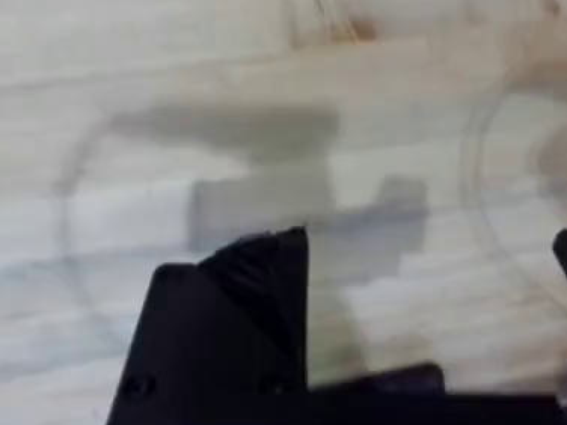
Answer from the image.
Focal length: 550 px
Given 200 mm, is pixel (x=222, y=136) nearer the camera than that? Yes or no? no
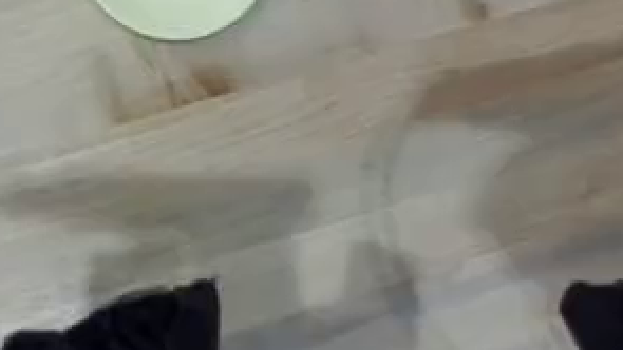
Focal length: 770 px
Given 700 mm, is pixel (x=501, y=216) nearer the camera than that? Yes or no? yes
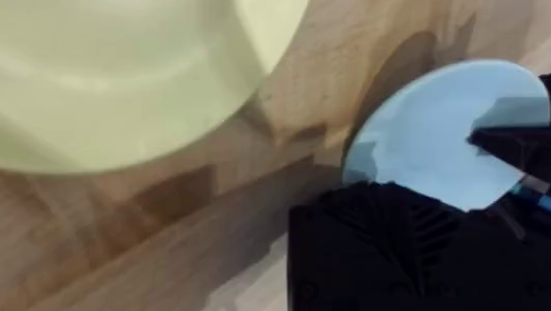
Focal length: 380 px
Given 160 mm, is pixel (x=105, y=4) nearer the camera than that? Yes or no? yes
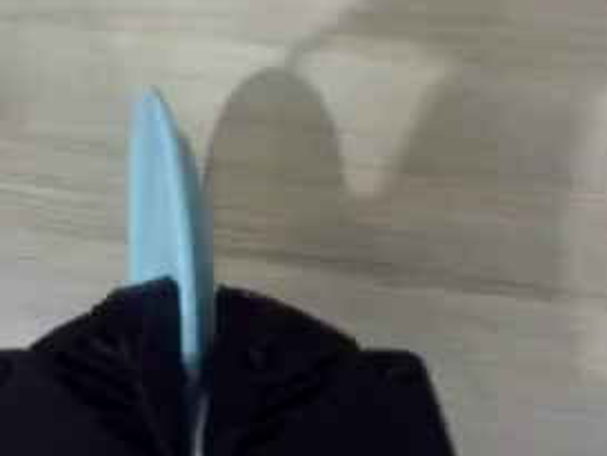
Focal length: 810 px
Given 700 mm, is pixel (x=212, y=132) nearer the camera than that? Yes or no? yes
